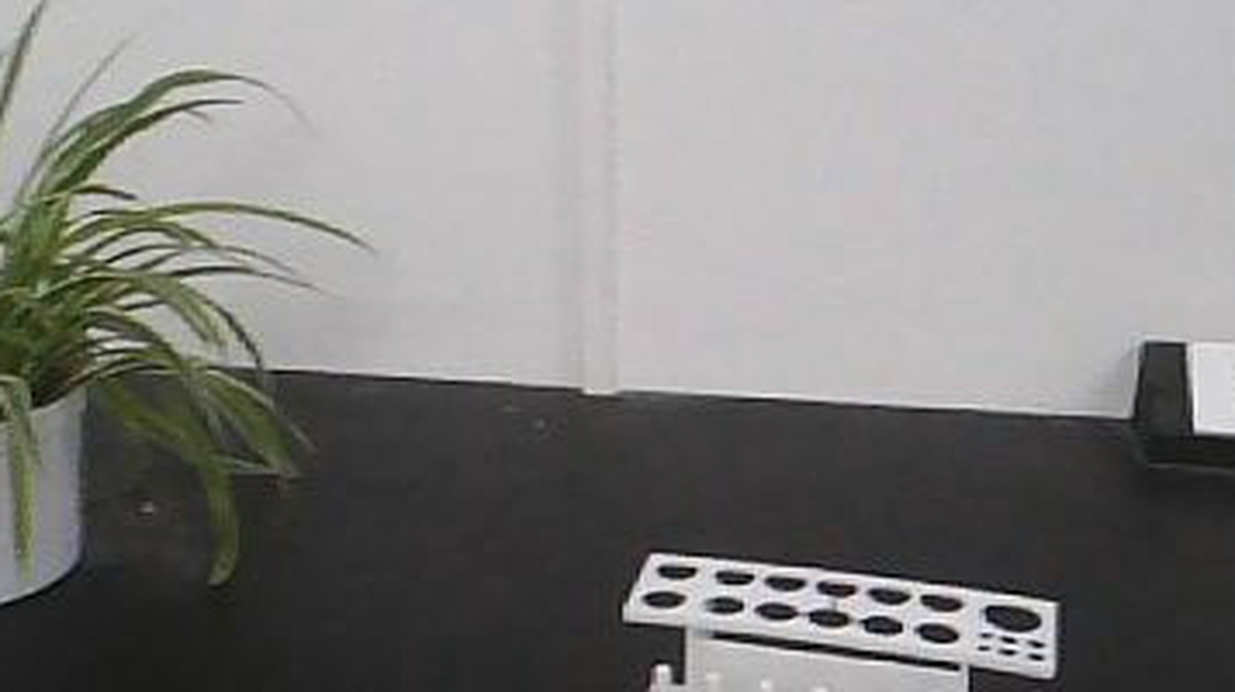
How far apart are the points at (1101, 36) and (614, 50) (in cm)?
36.7
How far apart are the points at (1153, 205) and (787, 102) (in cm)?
29.2
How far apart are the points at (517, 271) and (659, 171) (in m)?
0.15
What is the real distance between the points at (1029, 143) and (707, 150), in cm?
24.9
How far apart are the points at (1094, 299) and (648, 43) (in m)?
0.40
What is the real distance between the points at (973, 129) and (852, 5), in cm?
13.3
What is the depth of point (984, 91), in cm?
129.8
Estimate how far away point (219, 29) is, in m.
1.38
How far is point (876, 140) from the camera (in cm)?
132.0
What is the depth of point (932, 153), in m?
1.32
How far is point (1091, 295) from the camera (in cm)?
133.9
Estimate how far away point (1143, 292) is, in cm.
133.8
